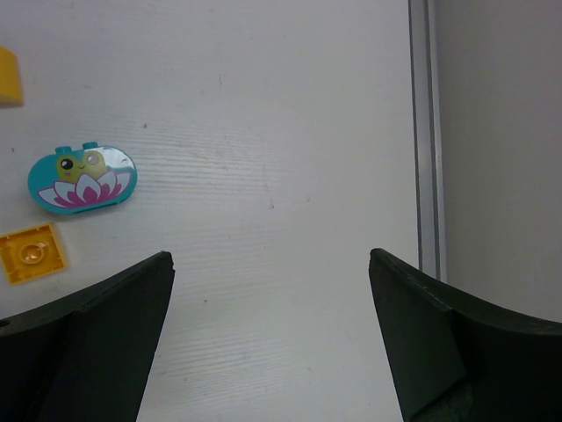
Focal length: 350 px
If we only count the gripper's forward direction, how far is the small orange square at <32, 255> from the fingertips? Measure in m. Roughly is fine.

About 0.04 m, forward only.

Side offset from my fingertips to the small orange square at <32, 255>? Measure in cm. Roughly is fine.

About 16 cm left.

